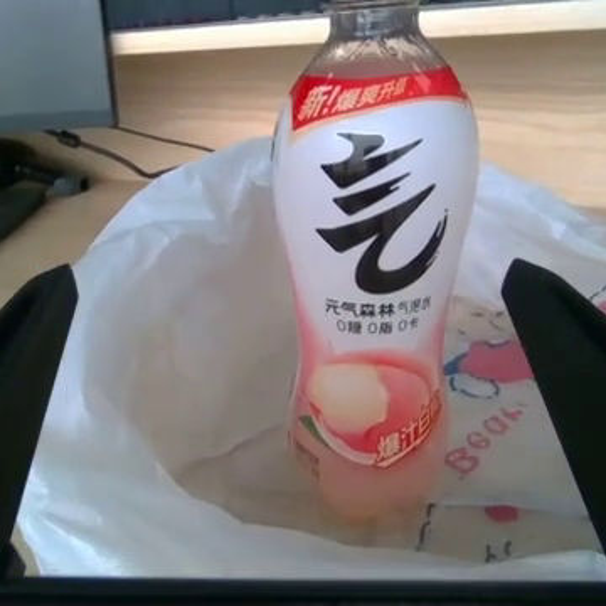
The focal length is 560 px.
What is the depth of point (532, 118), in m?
0.49
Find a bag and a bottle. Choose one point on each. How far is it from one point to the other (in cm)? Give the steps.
Bag: at (167, 495), depth ~ 16.1 cm
Bottle: at (377, 148), depth ~ 13.7 cm
Offset in the image plane ~ 10.9 cm
Depth offset = 16.1 - 13.7 = 2.4 cm
Total distance = sqrt(offset in the image plane**2 + depth offset**2) = sqrt(10.9**2 + 2.4**2) = 11.2 cm
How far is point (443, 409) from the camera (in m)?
0.21
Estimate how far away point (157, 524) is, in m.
0.15
